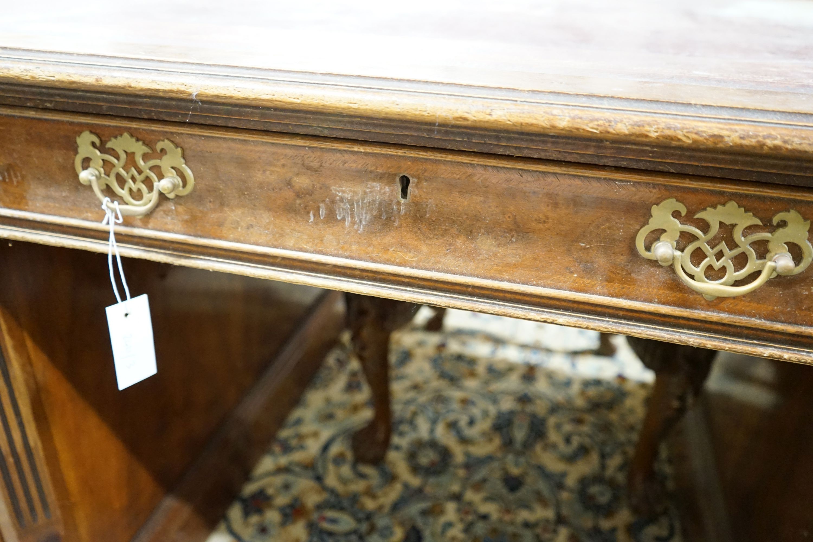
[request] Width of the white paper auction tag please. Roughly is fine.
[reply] 31 mm
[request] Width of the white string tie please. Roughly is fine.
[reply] 7 mm
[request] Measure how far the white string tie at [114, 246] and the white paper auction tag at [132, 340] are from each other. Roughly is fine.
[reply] 70 mm
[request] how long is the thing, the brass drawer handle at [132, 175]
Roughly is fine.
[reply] 83 mm
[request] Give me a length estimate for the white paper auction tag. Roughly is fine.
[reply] 61 mm
